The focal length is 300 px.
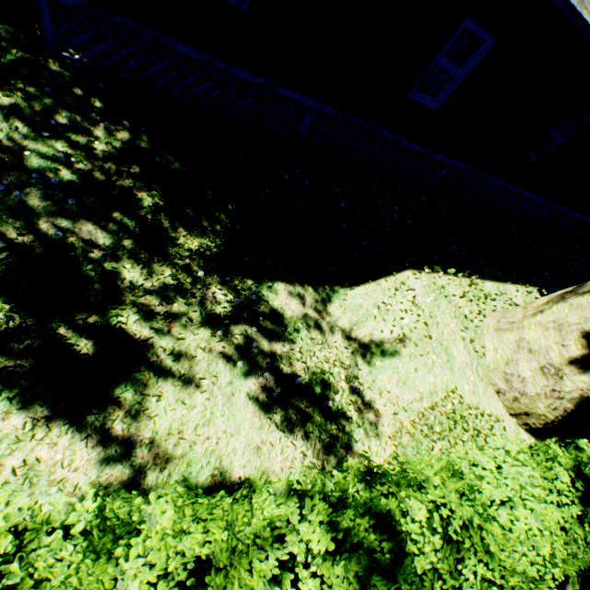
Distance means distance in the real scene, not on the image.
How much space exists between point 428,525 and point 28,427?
3.91 m

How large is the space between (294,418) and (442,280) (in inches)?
186

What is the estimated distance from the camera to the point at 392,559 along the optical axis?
2277 mm

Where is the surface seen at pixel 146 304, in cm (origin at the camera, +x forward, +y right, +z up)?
(395, -199, -13)

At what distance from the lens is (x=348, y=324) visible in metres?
5.44

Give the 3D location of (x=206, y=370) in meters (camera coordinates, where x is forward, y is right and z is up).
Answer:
(3.96, -1.20, -1.01)

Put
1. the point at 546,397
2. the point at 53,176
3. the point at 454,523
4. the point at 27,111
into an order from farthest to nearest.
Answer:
the point at 546,397, the point at 27,111, the point at 53,176, the point at 454,523

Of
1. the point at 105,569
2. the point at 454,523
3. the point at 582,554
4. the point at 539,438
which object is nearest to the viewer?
the point at 105,569

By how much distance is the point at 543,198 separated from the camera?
459 inches

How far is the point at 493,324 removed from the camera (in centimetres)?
645

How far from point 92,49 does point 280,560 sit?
834 centimetres

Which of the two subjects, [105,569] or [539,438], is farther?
[539,438]

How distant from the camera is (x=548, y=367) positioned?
17.2 ft

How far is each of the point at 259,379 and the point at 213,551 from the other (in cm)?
235

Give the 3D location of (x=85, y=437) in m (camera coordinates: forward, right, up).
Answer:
(3.06, -2.17, -1.48)

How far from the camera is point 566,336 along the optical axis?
522 centimetres

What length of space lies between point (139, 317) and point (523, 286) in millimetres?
9793

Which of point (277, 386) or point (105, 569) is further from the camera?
point (277, 386)

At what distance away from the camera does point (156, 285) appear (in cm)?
420

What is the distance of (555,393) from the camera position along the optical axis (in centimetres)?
511

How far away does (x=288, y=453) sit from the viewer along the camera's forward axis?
3939 millimetres

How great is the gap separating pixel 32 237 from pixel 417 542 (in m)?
5.36

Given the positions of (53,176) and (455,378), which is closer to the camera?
(53,176)
